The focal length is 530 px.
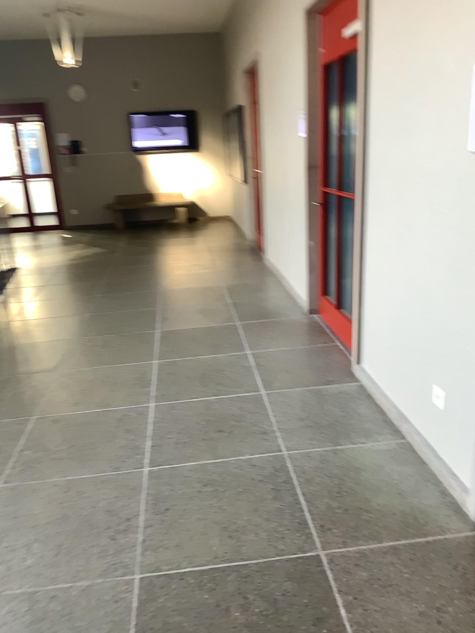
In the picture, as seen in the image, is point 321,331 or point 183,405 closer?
point 183,405

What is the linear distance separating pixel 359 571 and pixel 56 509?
1293 mm

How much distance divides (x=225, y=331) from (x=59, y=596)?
2663 mm

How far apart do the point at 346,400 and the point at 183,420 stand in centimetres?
96

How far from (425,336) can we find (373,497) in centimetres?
76

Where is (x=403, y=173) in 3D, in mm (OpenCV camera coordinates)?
(784, -674, 2504)

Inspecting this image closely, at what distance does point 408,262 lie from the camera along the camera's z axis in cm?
254

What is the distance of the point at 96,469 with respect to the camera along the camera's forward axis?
8.43 feet

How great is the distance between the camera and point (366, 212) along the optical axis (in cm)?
301

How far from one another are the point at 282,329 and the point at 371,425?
1.60 metres

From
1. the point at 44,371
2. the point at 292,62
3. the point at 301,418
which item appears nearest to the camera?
the point at 301,418

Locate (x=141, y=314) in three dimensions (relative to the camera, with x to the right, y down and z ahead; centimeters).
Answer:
(-91, -1, 489)

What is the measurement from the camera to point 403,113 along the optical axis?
245 cm

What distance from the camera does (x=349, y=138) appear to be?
11.2ft

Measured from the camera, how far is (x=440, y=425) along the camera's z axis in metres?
2.33

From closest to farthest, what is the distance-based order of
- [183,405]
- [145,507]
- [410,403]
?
[145,507], [410,403], [183,405]

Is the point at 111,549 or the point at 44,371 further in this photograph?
the point at 44,371

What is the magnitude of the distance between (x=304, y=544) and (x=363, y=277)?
5.40 feet

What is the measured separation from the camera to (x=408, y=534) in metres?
2.05

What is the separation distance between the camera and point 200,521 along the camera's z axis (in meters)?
2.18

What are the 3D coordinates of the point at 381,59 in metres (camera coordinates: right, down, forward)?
(0.72, -1.29, 2.65)

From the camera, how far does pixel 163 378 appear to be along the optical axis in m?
3.53
